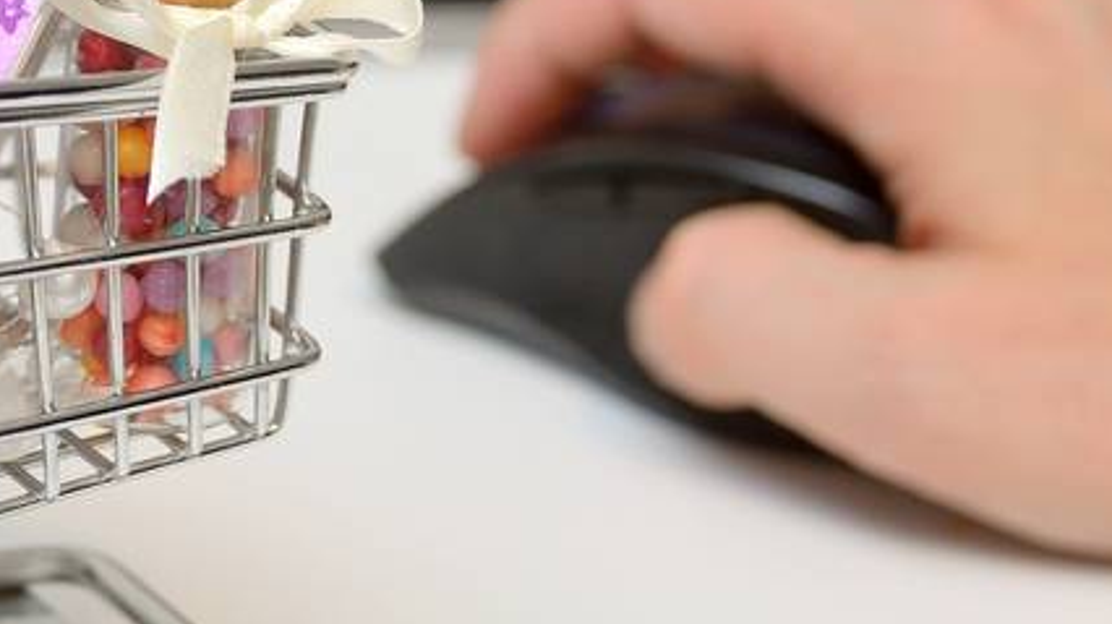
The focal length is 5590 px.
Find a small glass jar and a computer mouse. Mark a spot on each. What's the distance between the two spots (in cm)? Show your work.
Small glass jar: pixel (118, 171), depth ≈ 45.7 cm
Computer mouse: pixel (617, 215), depth ≈ 55.5 cm
Difference across the image ≈ 5.5 cm
Depth difference = 55.5 − 45.7 = 9.8 cm
Distance = √(difference across the image² + depth difference²) = √(5.5² + 9.8²) = 11.2 cm
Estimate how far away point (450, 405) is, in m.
0.558
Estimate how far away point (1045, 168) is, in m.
0.533
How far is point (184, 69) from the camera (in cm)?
44.4
